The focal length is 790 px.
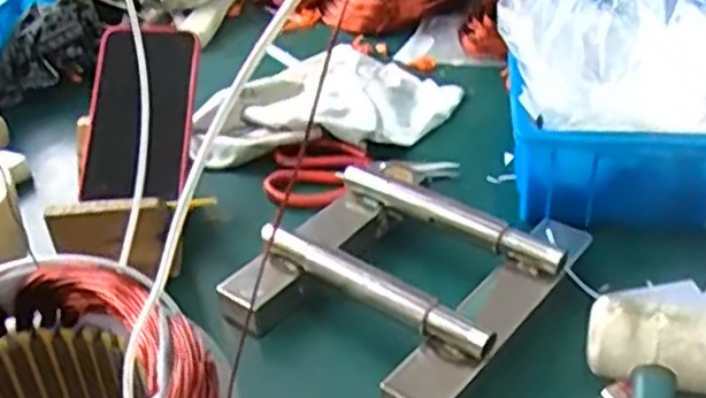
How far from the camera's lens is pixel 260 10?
1032mm

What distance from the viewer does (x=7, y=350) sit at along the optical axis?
1.063 feet

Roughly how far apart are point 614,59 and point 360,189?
239 millimetres

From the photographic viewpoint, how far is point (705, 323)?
446mm

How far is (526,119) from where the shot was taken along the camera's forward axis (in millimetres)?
577

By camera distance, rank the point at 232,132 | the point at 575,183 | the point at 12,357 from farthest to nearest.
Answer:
the point at 232,132 > the point at 575,183 > the point at 12,357

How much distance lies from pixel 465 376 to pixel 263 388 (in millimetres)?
126

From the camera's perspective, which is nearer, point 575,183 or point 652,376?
point 652,376

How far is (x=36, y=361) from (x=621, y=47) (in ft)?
1.68

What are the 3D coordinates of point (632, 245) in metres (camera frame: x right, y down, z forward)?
(0.207, 0.035, 0.592)

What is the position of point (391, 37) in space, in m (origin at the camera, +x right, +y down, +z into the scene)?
(0.043, -0.182, 0.892)

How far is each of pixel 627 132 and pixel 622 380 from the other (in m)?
0.18

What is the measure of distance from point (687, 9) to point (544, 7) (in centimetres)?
10.5

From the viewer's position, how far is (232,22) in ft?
3.25

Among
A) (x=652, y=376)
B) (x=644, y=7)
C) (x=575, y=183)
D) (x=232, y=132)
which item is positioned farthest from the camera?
(x=232, y=132)

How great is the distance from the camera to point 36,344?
330 mm

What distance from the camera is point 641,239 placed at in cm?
58.9

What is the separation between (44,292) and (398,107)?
0.47 metres

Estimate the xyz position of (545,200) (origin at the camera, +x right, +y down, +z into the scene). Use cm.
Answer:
(14.2, 0.1, 58.8)

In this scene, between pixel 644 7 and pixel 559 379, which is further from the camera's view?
pixel 644 7

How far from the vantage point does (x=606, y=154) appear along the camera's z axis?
1.836 ft

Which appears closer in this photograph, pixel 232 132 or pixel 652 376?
pixel 652 376

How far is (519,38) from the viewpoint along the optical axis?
606mm
